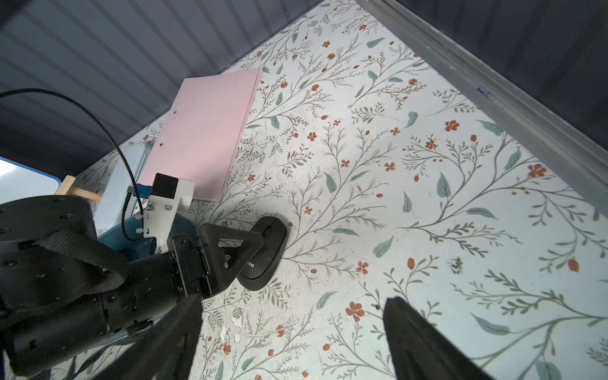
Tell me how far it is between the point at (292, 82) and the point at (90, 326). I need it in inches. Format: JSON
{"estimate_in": 17.2}
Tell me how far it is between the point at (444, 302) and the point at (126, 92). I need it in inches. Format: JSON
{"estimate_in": 29.4}
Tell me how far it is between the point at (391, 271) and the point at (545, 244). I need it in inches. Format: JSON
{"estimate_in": 5.7}
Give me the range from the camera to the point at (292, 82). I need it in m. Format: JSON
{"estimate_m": 0.442}
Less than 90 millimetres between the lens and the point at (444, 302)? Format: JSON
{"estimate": false}
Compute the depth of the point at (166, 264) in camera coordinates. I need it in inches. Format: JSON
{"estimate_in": 8.1}
